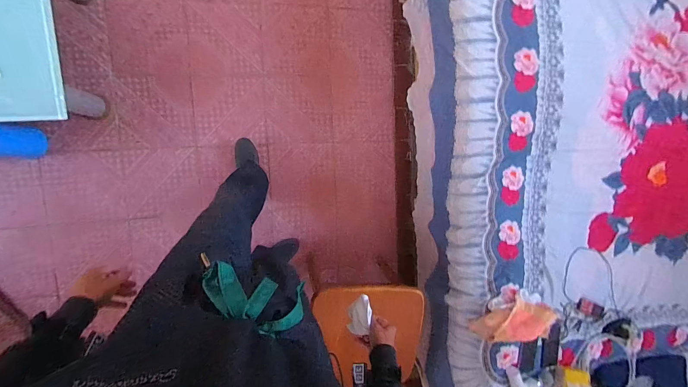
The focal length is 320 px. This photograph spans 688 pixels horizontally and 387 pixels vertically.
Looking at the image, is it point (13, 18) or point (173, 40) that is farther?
point (173, 40)

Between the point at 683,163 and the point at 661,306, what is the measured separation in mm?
591

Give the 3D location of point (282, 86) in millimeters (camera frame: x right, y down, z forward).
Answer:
(-278, -482, 1445)

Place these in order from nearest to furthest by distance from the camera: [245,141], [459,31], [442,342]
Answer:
[459,31] → [442,342] → [245,141]

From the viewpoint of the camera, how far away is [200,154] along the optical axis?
4.575ft

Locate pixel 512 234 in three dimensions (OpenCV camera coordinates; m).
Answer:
(0.609, 0.148, 1.159)

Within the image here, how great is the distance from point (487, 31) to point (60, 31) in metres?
1.58

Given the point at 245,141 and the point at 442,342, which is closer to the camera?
the point at 442,342

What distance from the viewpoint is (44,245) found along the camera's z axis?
1273mm

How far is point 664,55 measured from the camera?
1242 mm

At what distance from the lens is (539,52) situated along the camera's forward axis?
1.11 m

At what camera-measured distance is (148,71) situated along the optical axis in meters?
1.31

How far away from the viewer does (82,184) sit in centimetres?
131.1

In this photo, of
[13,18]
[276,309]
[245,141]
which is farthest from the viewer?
[245,141]

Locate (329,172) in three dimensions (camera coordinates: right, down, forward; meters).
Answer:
(-0.071, -0.100, 1.522)

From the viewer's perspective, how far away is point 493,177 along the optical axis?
1.15 metres

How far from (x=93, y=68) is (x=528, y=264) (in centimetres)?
181.9

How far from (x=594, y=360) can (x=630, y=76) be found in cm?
108.3

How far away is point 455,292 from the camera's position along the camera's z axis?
120.0 centimetres

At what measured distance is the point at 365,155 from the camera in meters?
1.55

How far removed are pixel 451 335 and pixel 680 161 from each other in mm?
1176

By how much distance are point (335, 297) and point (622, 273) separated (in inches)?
45.11

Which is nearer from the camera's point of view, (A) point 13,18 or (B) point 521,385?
(A) point 13,18
